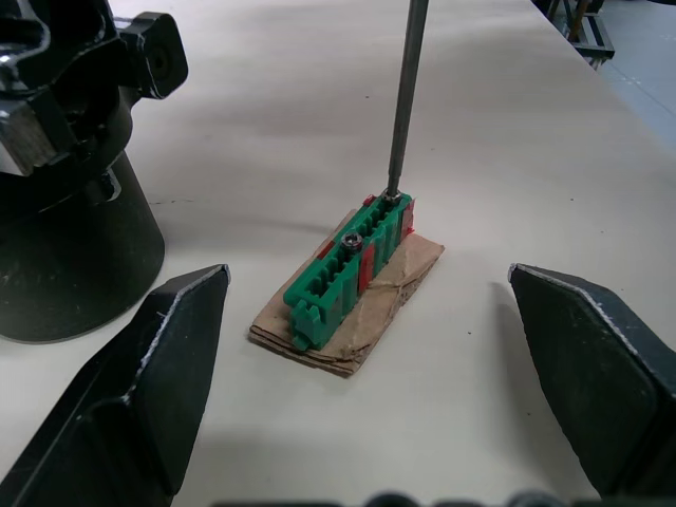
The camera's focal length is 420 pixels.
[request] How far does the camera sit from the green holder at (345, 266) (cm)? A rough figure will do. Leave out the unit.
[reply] 10
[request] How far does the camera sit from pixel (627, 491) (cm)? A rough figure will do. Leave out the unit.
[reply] 6
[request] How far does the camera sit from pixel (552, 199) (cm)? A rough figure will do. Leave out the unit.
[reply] 13
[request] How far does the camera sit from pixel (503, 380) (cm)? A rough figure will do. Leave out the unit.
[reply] 9
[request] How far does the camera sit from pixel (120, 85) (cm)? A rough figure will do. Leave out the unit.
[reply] 7
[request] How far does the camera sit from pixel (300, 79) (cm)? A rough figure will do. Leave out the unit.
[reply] 19
